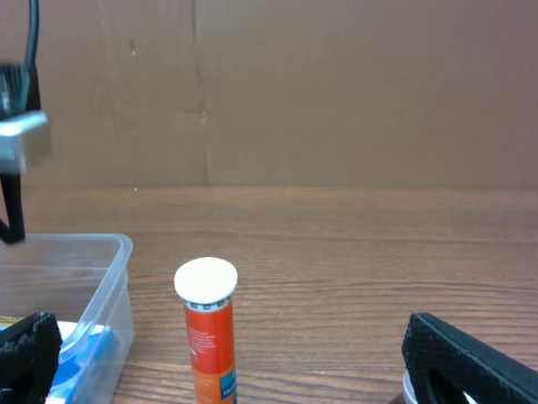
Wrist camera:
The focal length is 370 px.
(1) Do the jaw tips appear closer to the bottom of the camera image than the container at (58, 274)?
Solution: yes
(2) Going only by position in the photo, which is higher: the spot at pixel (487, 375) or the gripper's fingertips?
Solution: the gripper's fingertips
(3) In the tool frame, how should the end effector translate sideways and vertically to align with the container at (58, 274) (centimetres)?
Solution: 15.8 centimetres left, 13.2 centimetres down
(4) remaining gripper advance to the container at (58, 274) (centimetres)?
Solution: 20.7 centimetres
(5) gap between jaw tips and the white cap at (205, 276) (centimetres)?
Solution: 10.5 centimetres
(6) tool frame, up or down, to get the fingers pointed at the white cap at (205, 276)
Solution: down
